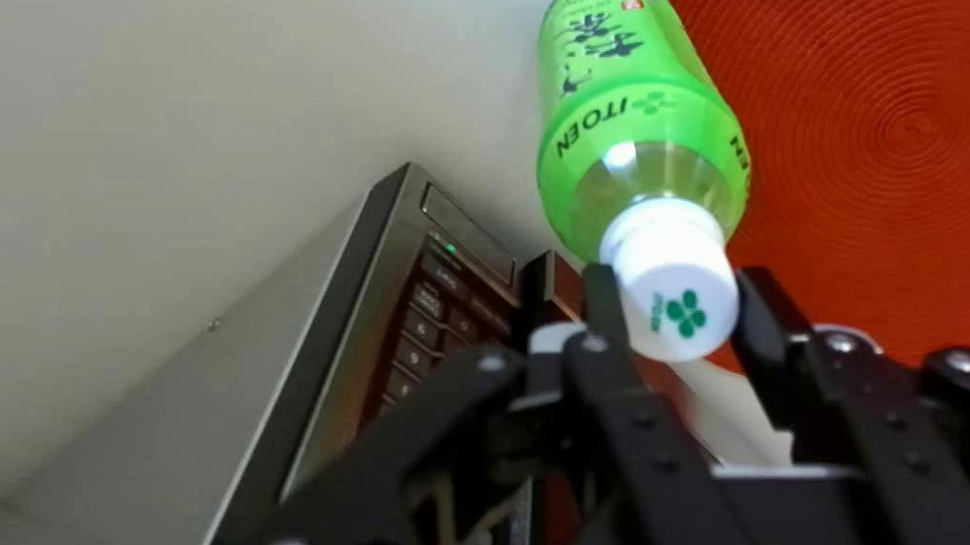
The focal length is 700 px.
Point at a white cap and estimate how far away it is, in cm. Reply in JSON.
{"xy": [663, 240], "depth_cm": 16.4}
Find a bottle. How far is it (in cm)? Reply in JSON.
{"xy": [642, 154], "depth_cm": 18.5}
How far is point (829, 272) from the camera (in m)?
0.42
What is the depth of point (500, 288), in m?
0.36
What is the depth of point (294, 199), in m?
0.40
